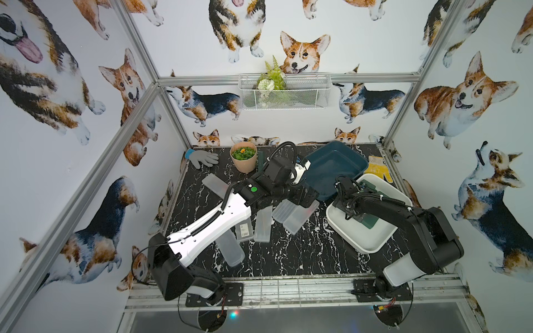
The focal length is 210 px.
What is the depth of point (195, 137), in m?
1.234
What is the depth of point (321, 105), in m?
0.950
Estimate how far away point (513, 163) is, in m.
0.613
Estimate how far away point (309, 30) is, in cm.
79.7
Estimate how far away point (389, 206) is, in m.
0.569
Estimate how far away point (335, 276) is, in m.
0.809
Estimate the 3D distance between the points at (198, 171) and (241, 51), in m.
0.642
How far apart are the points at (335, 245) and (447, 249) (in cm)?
45.5
